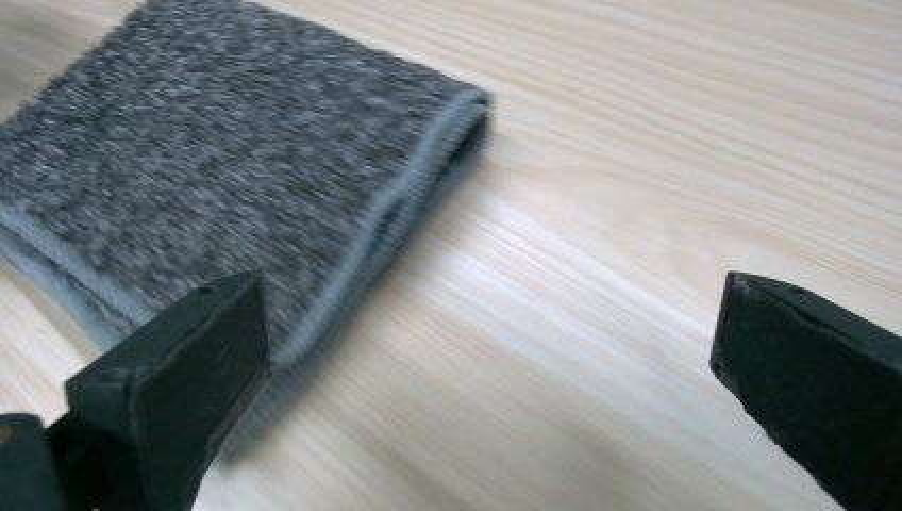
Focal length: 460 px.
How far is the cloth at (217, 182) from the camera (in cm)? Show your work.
Real size ≈ 12.2 cm
Endpoints: (85, 328), (349, 38)
Size in the image = √((349 - 85)² + (328 - 38)²) = 392 px
Distance from the camera = focal length × real size / size in the image = 460 × 12.2 / 392 = 14.3 cm
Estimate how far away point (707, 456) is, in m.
0.117
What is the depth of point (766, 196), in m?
0.160
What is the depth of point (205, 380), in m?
0.067
